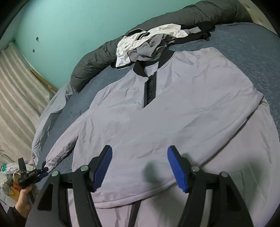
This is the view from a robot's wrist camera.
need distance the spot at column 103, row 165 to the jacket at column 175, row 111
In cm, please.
The distance is about 15.2 cm.

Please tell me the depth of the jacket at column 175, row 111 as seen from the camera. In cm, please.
Its depth is about 19.1 cm.

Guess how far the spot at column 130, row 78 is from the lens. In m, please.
Depth: 0.359 m.

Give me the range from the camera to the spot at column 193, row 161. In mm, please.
About 123 mm.

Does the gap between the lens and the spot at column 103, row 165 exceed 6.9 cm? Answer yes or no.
yes

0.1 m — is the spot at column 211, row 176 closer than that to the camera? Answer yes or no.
yes

